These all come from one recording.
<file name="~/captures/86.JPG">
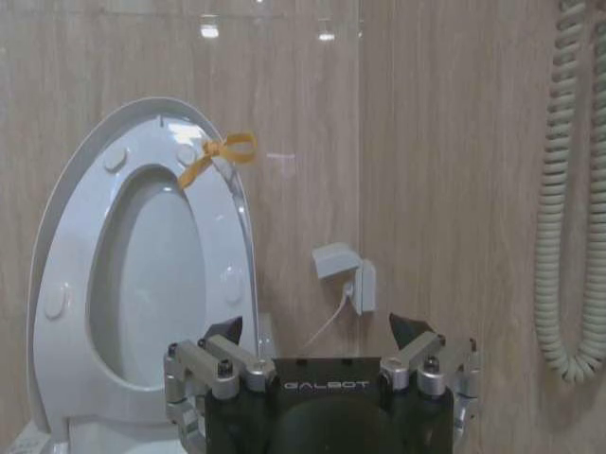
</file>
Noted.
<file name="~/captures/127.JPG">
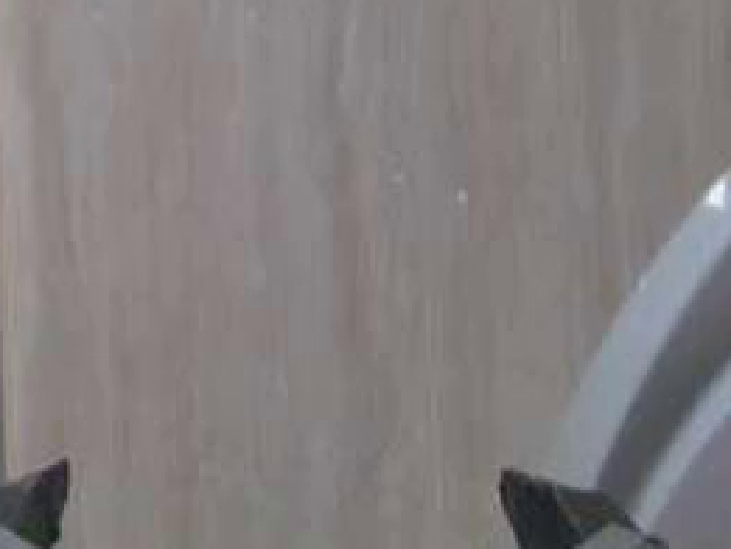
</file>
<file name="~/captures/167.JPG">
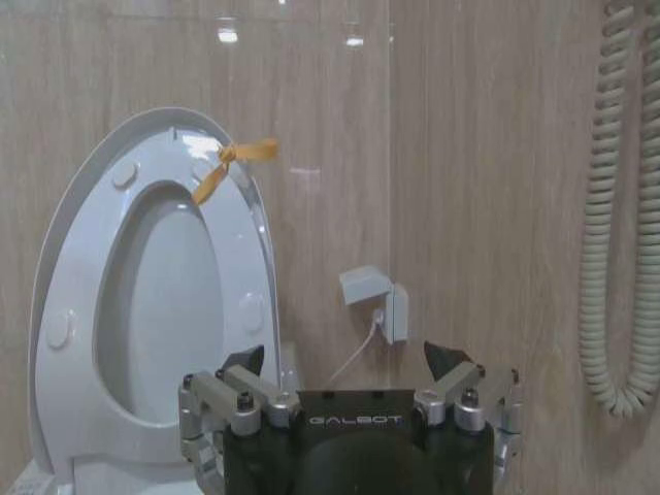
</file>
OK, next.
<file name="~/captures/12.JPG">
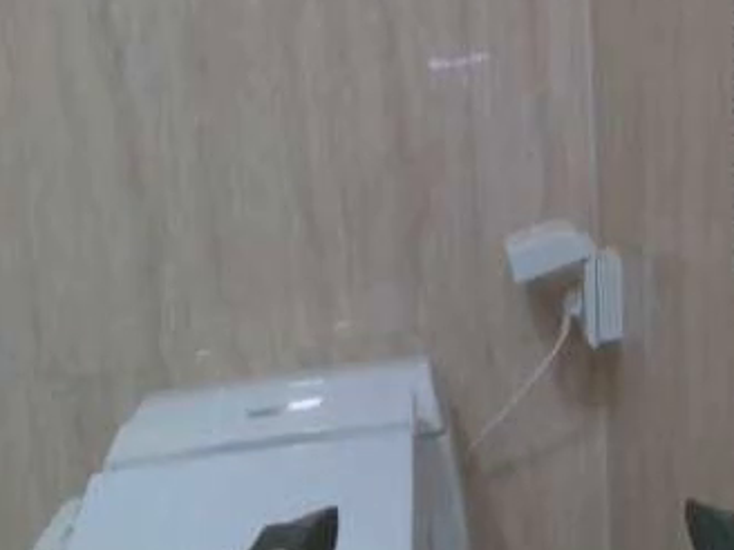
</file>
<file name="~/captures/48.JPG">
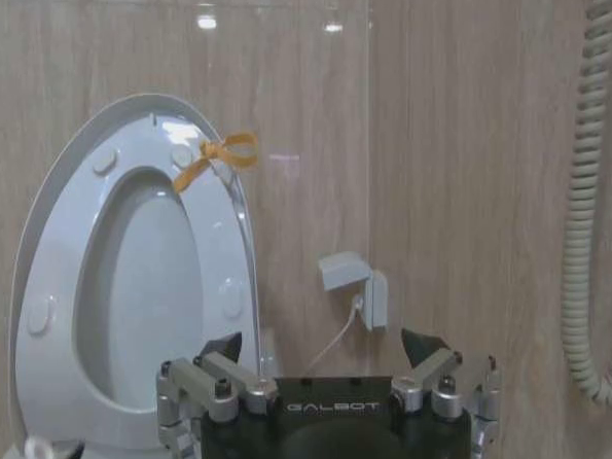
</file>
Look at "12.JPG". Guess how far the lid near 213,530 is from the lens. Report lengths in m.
0.78
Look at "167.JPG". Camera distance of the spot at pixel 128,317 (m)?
0.58
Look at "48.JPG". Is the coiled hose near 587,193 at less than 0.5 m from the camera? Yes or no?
Yes.
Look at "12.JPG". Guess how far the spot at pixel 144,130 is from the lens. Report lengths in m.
1.03
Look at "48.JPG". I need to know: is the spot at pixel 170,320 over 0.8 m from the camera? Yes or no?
No.
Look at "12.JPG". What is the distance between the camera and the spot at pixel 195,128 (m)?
1.03
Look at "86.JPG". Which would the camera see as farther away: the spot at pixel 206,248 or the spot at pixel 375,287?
spot at pixel 375,287
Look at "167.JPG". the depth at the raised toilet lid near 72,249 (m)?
0.54
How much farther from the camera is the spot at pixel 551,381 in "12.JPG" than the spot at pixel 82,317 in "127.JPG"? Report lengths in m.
0.14
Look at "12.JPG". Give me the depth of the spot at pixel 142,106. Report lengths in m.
1.03
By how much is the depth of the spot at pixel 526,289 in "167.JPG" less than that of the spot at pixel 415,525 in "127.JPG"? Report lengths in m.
0.52
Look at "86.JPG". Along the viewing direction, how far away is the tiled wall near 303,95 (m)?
0.87
